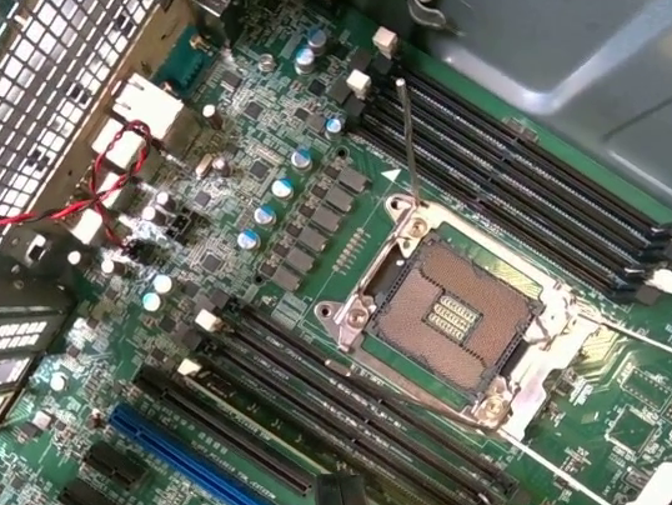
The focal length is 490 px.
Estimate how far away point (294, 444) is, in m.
0.212
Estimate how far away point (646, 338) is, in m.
0.211
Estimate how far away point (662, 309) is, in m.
0.211
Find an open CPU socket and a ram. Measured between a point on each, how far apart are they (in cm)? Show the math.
Open CPU socket: pixel (451, 310), depth ≈ 21.5 cm
Ram: pixel (297, 439), depth ≈ 20.9 cm
Gap across the image ≈ 8.7 cm
Depth gap = 21.5 − 20.9 = 0.6 cm
Straight-line distance = √(gap across the image² + depth gap²) = √(8.7² + 0.6²) = 8.7 cm
